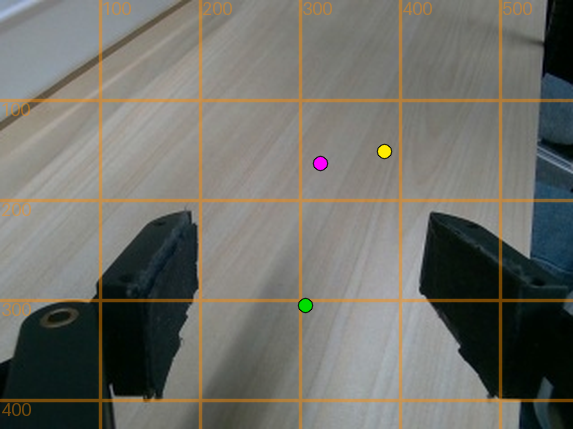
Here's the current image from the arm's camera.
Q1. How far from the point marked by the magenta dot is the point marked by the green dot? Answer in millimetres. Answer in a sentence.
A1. In the real scene, the point marked by the green dot and the point marked by the magenta dot are separated by 79 millimeters, point to point.

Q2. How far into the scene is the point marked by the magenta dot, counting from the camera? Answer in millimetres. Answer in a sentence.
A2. The distance from the camera to the point marked by the magenta dot is 208 millimeters.

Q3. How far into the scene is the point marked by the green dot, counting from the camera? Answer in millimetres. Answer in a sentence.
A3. The estimated depth of the point marked by the green dot from the camera is 164 millimeters.

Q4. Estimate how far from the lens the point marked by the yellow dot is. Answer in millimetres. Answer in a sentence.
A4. The range from the camera to the point marked by the yellow dot is 225 millimeters.

